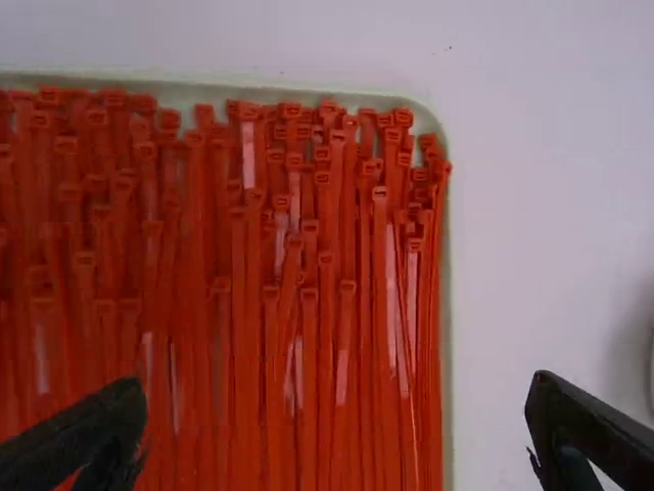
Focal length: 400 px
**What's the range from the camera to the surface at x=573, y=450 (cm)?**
~7.9 centimetres

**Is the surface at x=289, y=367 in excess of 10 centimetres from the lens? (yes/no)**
yes

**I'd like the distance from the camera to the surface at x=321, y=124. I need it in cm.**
~21.9 centimetres

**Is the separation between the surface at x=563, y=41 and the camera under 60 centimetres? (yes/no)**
yes

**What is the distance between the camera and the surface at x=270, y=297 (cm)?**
~21.4 centimetres

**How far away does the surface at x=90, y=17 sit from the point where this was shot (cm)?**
~19.2 centimetres

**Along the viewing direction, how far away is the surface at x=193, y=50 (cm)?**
~20.6 centimetres

